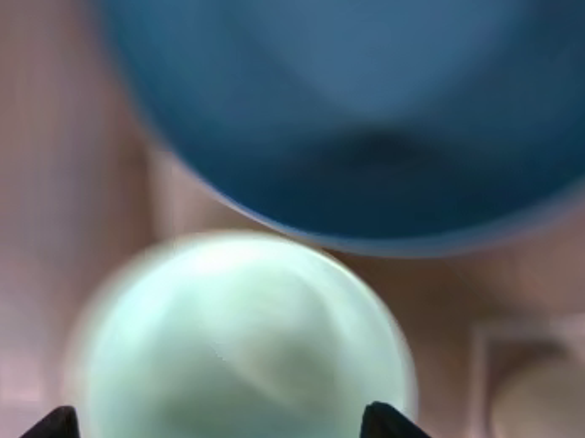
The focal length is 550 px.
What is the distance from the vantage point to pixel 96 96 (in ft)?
0.806

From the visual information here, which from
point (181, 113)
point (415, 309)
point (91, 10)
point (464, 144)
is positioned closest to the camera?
point (181, 113)

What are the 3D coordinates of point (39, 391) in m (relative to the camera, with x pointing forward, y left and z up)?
(0.262, 0.129, -0.088)

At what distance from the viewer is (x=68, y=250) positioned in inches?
9.99

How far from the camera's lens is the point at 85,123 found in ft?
0.809

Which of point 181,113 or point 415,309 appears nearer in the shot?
point 181,113

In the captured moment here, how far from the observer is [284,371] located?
264mm

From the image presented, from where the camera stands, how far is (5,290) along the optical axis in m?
0.254

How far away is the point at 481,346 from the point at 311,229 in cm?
13.3

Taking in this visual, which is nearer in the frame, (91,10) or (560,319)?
(91,10)

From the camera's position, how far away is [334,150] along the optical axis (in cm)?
22.2

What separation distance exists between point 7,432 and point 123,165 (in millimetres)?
153

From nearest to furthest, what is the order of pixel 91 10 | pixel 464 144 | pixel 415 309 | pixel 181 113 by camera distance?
pixel 181 113 < pixel 464 144 < pixel 91 10 < pixel 415 309

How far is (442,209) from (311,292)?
0.082 meters

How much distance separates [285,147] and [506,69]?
87mm

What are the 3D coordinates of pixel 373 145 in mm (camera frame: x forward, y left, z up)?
(224, -31, 29)

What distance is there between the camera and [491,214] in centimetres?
18.9

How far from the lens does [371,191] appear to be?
207 mm

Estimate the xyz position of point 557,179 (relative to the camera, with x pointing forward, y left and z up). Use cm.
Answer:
(19.1, -8.6, 1.3)

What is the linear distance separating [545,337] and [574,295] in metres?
0.023

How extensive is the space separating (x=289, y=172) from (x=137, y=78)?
0.064 metres

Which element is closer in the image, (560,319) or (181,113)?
(181,113)

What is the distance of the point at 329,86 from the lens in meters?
0.226
